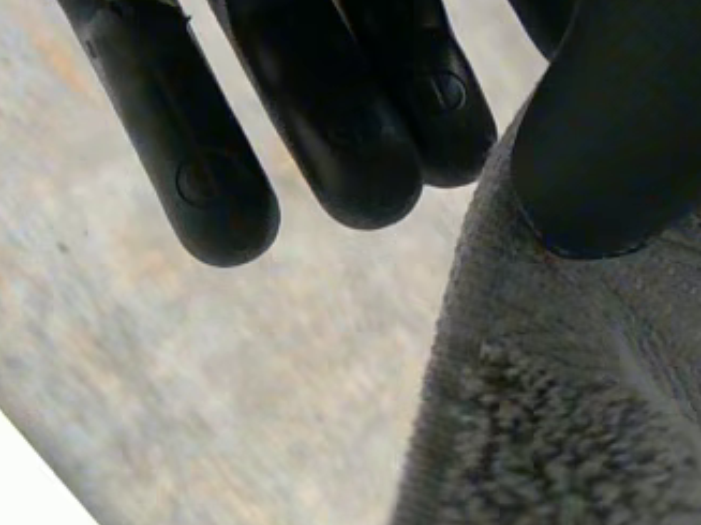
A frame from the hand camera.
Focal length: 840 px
(1) If you measured straight from pixel x=434, y=283 to pixel x=393, y=414 with a ruler, what would you get? Use cm. A rough figure will do. Return JSON.
Solution: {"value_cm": 12}
(2) Checking: how far is pixel x=393, y=414 from my camera right now? Use cm. A rough figure will do. Return JSON.
Solution: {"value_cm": 76}
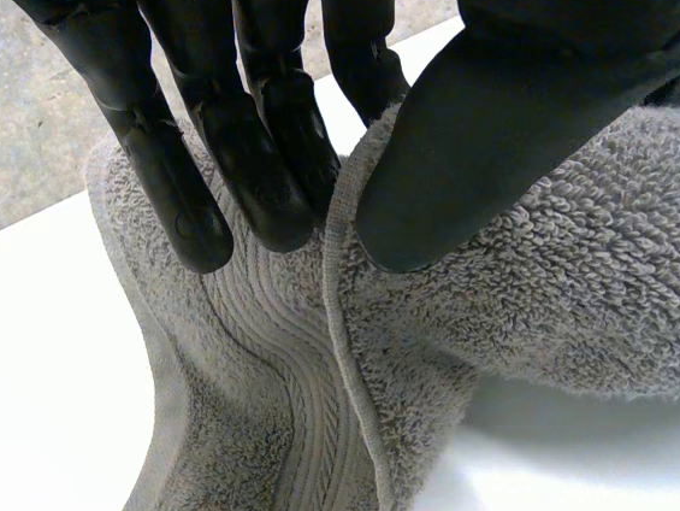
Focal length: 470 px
(3) If you measured straight from pixel x=61, y=246 to pixel x=34, y=57 with a ruler, what would you get? Use cm. A rough figure will do. Return JSON.
Solution: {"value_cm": 28}
(4) Checking: how far is pixel x=61, y=246 from my camera right now? Use cm. A rough figure will do. Return JSON.
Solution: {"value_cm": 48}
